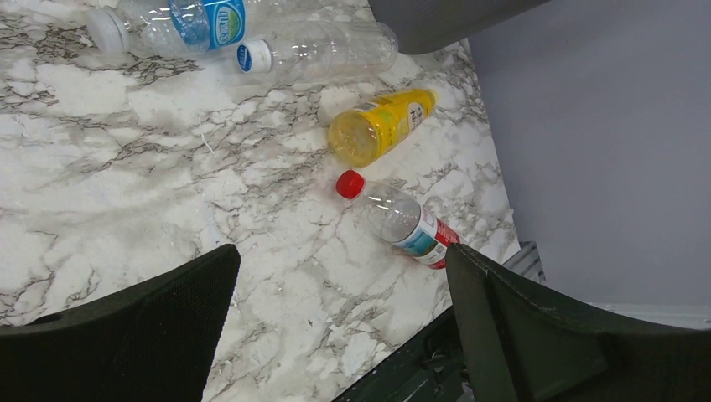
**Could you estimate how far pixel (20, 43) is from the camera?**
Pixel (20, 43) sits about 26.7 centimetres away.

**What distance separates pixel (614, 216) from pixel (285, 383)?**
Roughly 63.7 centimetres.

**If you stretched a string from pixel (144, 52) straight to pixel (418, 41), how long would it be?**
My estimate is 37.0 centimetres.

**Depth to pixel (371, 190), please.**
Approximately 48.8 centimetres.

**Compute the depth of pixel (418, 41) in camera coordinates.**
Depth: 53.8 centimetres.

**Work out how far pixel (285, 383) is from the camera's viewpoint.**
37.1 centimetres from the camera.

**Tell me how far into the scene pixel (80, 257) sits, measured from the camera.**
I'd estimate 27.4 centimetres.

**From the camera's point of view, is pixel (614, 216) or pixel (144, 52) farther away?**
Pixel (614, 216), it's more distant.

